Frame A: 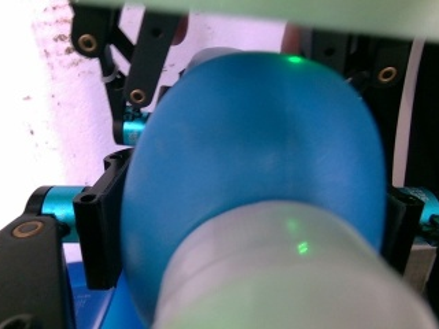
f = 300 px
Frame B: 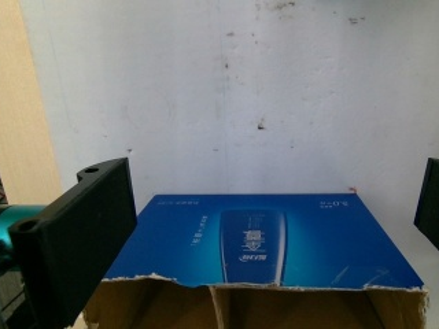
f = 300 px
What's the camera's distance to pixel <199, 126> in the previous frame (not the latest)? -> Approximately 7.7 cm.
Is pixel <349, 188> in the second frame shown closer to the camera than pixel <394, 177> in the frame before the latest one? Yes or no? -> Yes.
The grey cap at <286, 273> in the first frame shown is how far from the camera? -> Approximately 5.5 cm.
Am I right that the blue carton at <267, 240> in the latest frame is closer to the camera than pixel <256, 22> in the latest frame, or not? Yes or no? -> Yes.
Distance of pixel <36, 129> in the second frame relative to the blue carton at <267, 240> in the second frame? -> Approximately 30.9 cm.
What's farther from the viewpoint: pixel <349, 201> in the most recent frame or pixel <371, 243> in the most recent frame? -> Pixel <349, 201> in the most recent frame.
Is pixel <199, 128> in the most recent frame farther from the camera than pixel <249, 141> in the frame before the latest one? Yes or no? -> Yes.
